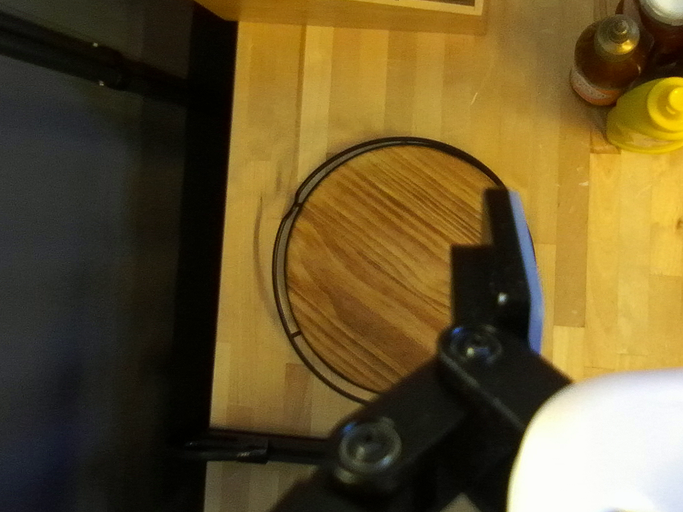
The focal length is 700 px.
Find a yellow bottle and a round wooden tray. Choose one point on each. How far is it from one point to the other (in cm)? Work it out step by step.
Yellow bottle: pixel (659, 114), depth ≈ 51.7 cm
Round wooden tray: pixel (387, 207), depth ≈ 65.4 cm
Gap in the image plane ≈ 22.2 cm
Depth gap = 65.4 - 51.7 = 13.7 cm
Total distance = √(gap in the image plane² + depth gap²) = √(22.2² + 13.7²) = 26.1 cm
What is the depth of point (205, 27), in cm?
95.6
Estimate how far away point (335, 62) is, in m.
0.700
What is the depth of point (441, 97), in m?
0.682
